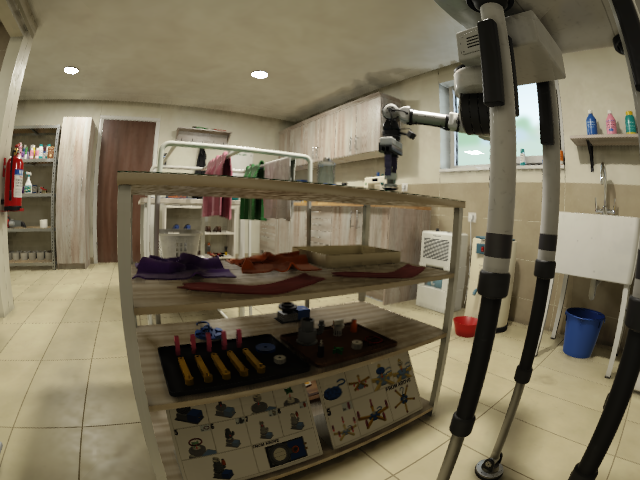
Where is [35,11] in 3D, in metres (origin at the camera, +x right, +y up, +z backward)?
(-2.125, 1.707, -1.294)

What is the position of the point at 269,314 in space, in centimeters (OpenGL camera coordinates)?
(-19.8, -29.1, -123.3)

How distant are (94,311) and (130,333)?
2001mm

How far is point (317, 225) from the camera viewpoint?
141.39 inches

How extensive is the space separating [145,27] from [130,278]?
256.2cm

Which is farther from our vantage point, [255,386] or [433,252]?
[433,252]

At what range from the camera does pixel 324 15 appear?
201.9 centimetres

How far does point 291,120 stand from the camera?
16.654 ft

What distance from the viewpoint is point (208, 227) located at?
13.956ft

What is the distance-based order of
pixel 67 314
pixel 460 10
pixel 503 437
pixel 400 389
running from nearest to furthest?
pixel 460 10
pixel 503 437
pixel 400 389
pixel 67 314

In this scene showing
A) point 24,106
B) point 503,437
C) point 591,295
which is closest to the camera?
point 503,437

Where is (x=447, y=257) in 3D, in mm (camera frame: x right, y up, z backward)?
(1010, -139, -2428)

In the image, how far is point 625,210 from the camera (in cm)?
145.4

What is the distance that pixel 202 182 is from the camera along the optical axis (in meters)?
0.570

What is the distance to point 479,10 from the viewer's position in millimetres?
479

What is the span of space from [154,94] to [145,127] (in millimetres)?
547

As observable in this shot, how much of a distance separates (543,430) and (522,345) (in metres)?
0.957

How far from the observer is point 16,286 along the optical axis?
2181mm

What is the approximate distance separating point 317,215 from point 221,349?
2.795 meters

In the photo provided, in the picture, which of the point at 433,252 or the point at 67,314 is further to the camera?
the point at 433,252

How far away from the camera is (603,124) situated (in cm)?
152.8

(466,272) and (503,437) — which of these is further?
(466,272)

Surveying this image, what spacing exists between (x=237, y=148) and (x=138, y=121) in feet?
12.304
